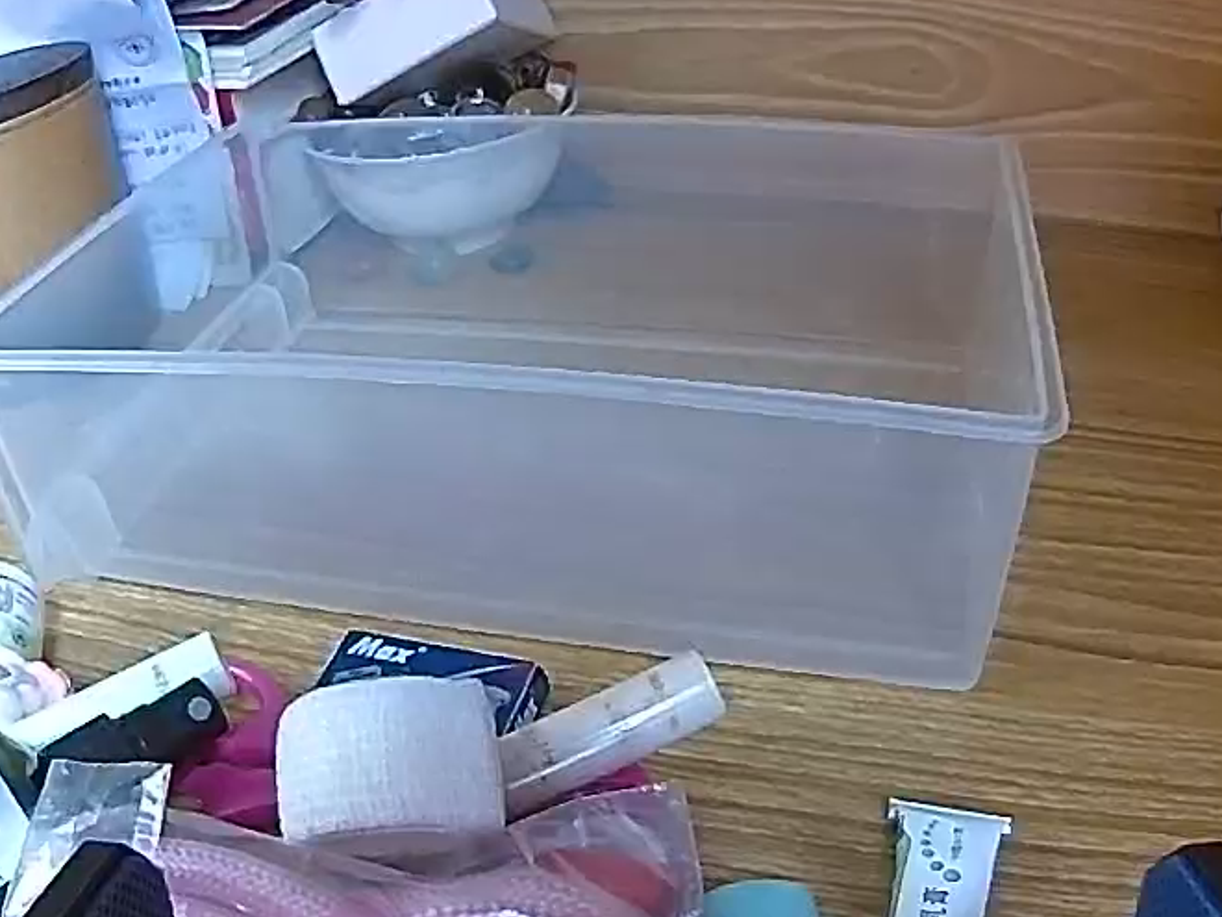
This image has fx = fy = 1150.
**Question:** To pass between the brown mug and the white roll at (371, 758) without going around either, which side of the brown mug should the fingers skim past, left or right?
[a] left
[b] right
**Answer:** b

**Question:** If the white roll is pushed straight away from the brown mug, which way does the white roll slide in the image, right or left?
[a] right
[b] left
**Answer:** a

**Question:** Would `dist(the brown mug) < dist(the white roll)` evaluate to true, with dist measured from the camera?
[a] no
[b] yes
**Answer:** a

